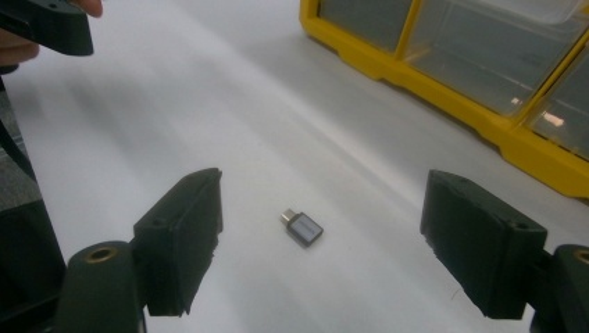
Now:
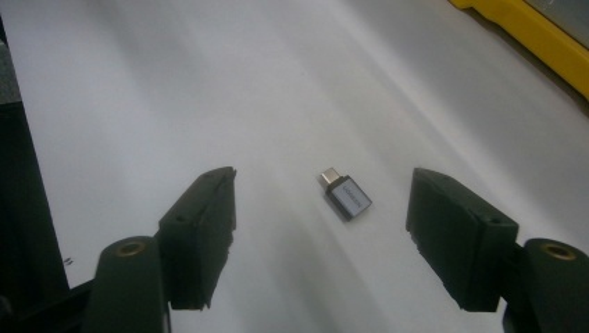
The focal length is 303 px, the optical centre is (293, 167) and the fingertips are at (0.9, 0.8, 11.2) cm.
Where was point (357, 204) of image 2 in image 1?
[311, 232]
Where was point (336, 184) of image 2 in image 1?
[293, 220]
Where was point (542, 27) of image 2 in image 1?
[434, 87]
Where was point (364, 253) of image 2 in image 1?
[322, 269]
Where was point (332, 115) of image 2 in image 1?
[286, 170]
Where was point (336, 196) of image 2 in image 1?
[295, 228]
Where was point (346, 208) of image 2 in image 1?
[303, 237]
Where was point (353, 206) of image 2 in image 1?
[308, 234]
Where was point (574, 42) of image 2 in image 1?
[458, 95]
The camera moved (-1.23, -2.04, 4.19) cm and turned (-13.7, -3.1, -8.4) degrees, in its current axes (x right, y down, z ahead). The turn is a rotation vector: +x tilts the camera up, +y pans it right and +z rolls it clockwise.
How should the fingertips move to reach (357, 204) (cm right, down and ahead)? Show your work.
Same point in image 1: (311, 232)
Lens distortion: small
Without the rotation = (311, 232) rotated by (13.7, 3.1, 8.4) degrees = (323, 162)
Disparity in y = 162 - 204 = -42 px
Pixels from centre = 162 - 167 = -5 px
Depth = (focal length * move down - pixels from centre * move ahead) / disparity = (303 * (-2.04) - (-5) * 4.19) / (-42) = (-618.12 - (-20.95)) / (-42) = -597.17 / (-42) = 14.2 cm
Right of the camera = (x - centre x) * depth / focal length = (357 - 293) * 14.2 / 303 = 3.0 cm
Down from the camera = (y - centre y) * depth / focal length = (204 - 167) * 14.2 / 303 = 1.7 cm
From the fingertips = (right, down, depth) - fingertips = (3.0, 1.7, 14.2) - (0.9, 0.8, 11.2) = (2.1, 0.9, 3.0) cm
Between the fingers? no
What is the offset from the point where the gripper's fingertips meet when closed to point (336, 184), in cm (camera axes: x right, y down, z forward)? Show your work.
Same point in image 1: (293, 220)
Lens distortion: small
Without the rotation = (293, 220) rotated by (13.7, 3.1, 8.4) degrees = (307, 148)
Disparity in y = 148 - 184 = -36 px
Pixels from centre = 148 - 167 = -19 px
Depth = (focal length * move down - pixels from centre * move ahead) / disparity = (303 * (-2.04) - (-19) * 4.19) / (-36) = (-618.12 - (-79.61)) / (-36) = -538.51 / (-36) = 15.0 cm
Right of the camera = (x - centre x) * depth / focal length = (336 - 293) * 15.0 / 303 = 2.1 cm
Down from the camera = (y - centre y) * depth / focal length = (184 - 167) * 15.0 / 303 = 0.8 cm
From the fingertips = (right, down, depth) - fingertips = (2.1, 0.8, 15.0) - (0.9, 0.8, 11.2) = (1.2, 0.0, 3.8) cm
Between the fingers? no
